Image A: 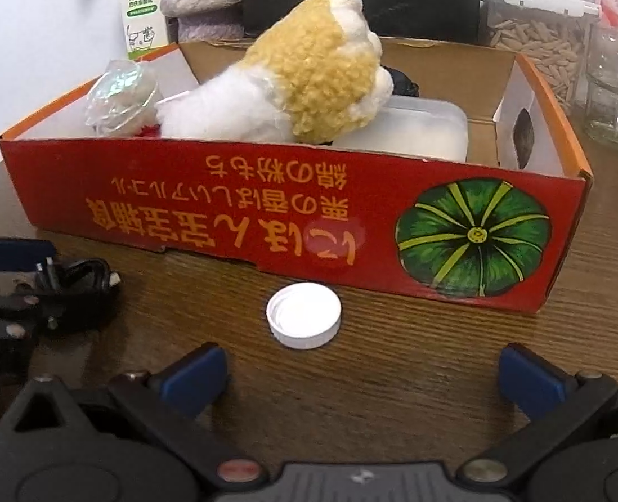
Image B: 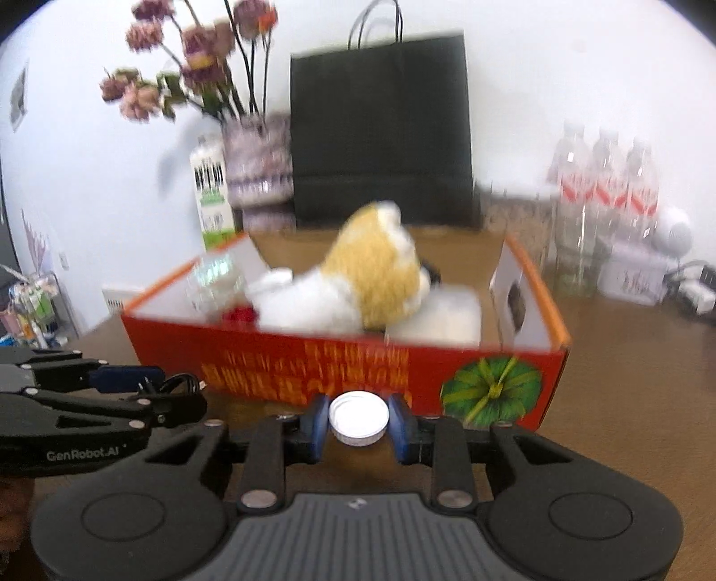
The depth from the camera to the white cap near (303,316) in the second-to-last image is 171 millimetres.
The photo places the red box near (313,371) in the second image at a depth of 199 millimetres.
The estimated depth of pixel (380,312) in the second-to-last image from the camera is 179 millimetres.
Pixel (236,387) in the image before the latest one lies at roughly 156 millimetres from the camera.
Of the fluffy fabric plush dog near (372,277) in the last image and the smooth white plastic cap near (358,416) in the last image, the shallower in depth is the smooth white plastic cap.
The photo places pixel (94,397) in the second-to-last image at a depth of 82 millimetres.
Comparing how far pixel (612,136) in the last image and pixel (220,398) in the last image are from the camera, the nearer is pixel (220,398) in the last image.
